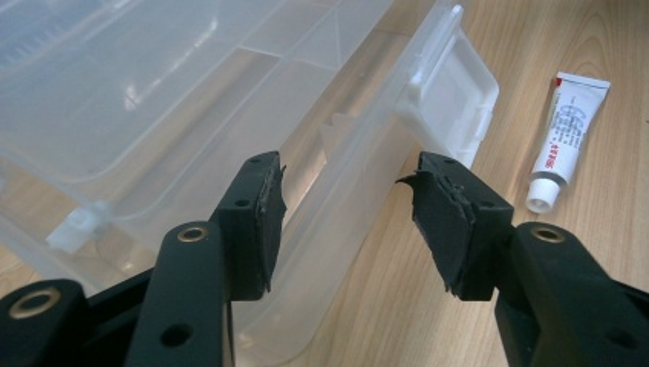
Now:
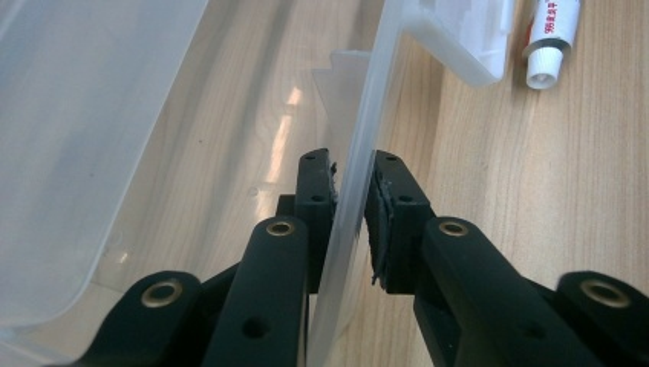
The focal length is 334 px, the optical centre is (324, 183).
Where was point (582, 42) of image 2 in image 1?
[581, 182]
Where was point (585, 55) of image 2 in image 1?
[582, 194]
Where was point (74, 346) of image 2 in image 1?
hidden
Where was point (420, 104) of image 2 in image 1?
hidden
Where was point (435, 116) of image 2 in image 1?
hidden
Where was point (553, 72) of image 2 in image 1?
[549, 201]
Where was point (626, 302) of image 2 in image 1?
on the gripper
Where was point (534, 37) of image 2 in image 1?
[536, 168]
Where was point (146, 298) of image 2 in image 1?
on the gripper
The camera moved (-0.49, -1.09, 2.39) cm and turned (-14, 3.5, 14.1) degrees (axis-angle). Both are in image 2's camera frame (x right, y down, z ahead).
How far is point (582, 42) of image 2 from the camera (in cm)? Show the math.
In image 1: (581, 182)
Lens distortion: small
Without the rotation = (581, 182) rotated by (14, -3.5, -14.1) degrees = (545, 39)
Shift in x = 545 − 582 = -37 px
Pixels from centre = 545 − 324 = 221 px
Depth = (focal length × move right − pixels from centre × move ahead) / shift = (334 × (-0.49) − 221 × 2.39) / (-37) = (-163.66 − 528.19) / (-37) = -691.85 / (-37) = 18.7 cm
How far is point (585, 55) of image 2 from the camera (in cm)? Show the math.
In image 1: (582, 194)
Lens distortion: small
Without the rotation = (582, 194) rotated by (14, -3.5, -14.1) degrees = (546, 52)
Shift in x = 546 − 585 = -39 px
Pixels from centre = 546 − 324 = 222 px
Depth = (focal length × move right − pixels from centre × move ahead) / shift = (334 × (-0.49) − 222 × 2.39) / (-39) = (-163.66 − 530.58) / (-39) = -694.24 / (-39) = 17.8 cm
